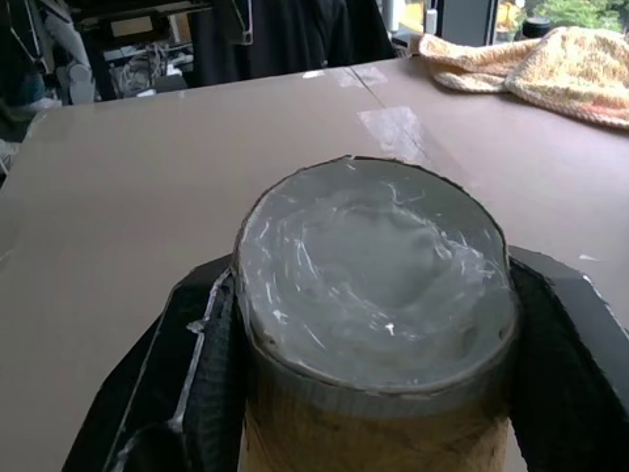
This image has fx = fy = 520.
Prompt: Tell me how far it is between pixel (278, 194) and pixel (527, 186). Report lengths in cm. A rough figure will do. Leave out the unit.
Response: 37

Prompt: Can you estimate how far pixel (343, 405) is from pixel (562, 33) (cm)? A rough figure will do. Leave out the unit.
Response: 64

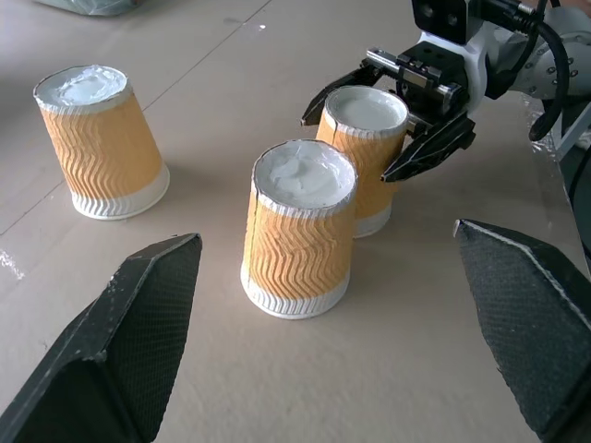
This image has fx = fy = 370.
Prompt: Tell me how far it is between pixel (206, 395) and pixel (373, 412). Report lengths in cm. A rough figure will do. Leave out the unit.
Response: 8

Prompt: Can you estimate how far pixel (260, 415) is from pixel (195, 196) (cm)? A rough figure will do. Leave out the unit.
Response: 16

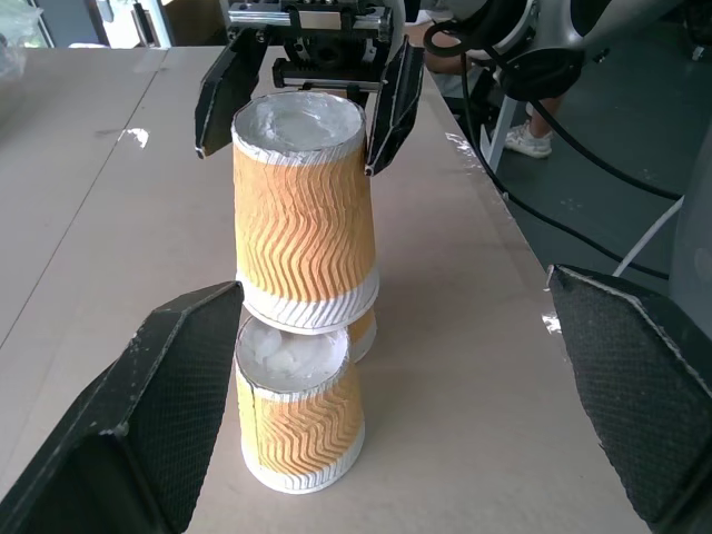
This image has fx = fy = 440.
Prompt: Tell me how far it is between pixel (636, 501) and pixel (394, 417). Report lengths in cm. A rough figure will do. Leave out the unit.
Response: 19

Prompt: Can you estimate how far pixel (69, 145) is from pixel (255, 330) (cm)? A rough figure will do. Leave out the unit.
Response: 40

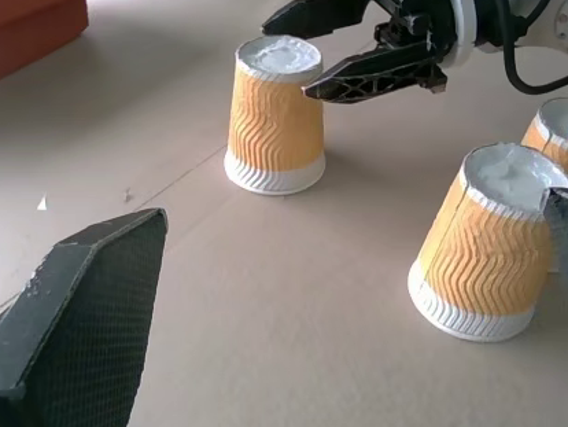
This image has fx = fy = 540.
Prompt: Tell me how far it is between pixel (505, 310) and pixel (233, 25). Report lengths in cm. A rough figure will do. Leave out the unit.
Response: 39

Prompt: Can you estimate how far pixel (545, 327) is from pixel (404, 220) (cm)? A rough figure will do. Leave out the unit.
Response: 10

